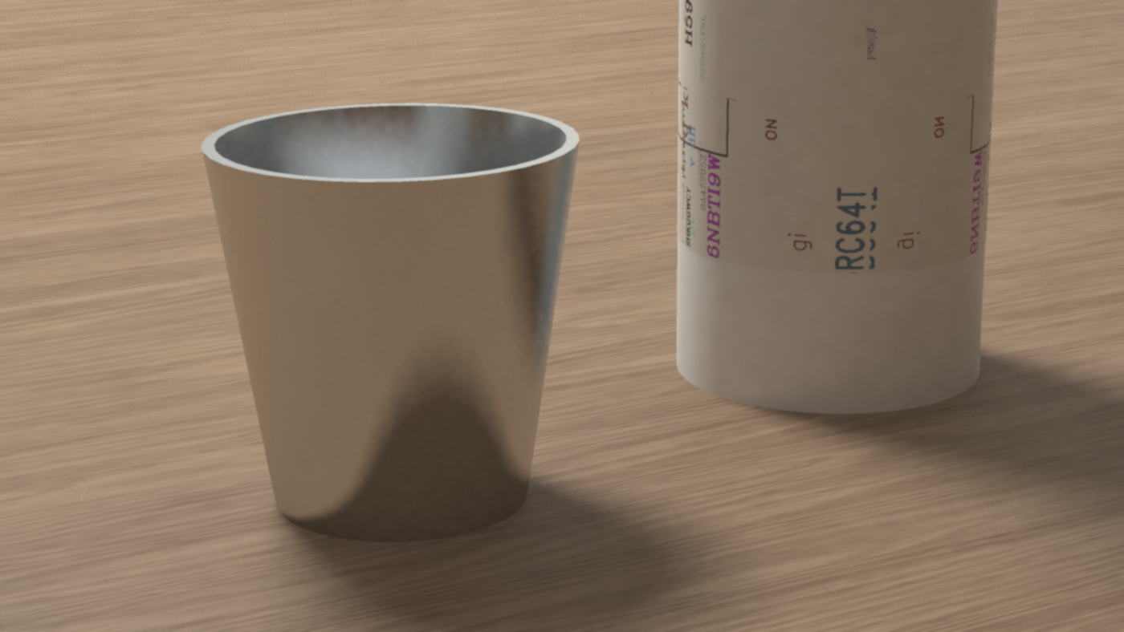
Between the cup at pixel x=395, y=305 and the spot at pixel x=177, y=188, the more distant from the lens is the spot at pixel x=177, y=188.
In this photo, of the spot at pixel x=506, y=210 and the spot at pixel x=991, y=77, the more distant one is the spot at pixel x=991, y=77.
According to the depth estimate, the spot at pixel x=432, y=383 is 51.4 cm from the camera.
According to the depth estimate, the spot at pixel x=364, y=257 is 49.9 cm from the camera.
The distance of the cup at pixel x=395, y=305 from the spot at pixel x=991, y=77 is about 20.5 cm.
